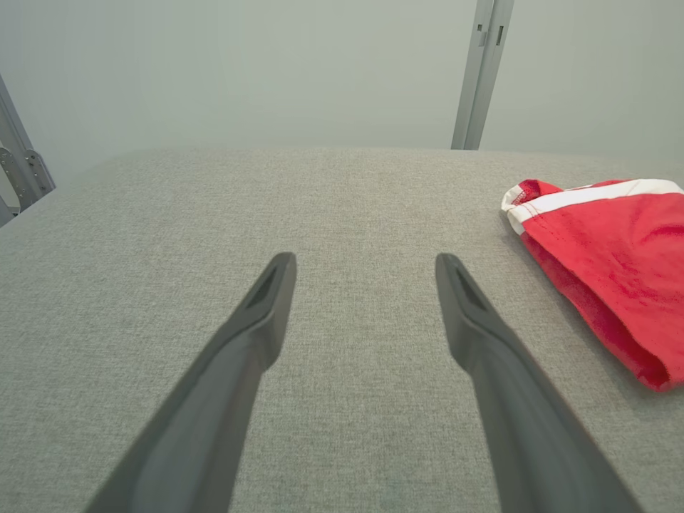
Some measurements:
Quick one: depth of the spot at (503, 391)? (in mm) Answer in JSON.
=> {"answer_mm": 67}
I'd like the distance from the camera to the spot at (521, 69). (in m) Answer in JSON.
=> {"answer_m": 0.698}
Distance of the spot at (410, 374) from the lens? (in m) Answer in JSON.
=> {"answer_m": 0.199}
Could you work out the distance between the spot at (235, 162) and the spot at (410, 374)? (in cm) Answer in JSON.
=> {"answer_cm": 33.1}
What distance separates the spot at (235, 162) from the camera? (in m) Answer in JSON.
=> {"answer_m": 0.419}
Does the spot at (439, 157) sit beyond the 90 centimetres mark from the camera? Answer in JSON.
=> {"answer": false}
